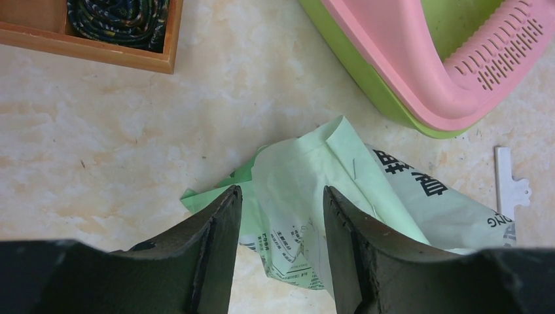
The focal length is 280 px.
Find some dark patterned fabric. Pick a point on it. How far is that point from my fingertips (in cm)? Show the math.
Where the fingertips would meet: pixel (282, 193), depth ≈ 14.9 cm
Dark patterned fabric: pixel (118, 22), depth ≈ 24.3 cm
Ahead = object depth - fingertip depth = 24.3 - 14.9 = 9.4 cm
Right of the fingertips ≈ -14.2 cm
Down from the fingertips ≈ -13.6 cm
Straight-line distance = √(ahead² + right² + down²) = √(9.4² + (-14.2)² + (-13.6)²) = 21.8 cm
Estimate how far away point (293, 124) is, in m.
0.352
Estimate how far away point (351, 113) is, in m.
0.375
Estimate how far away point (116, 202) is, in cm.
29.9
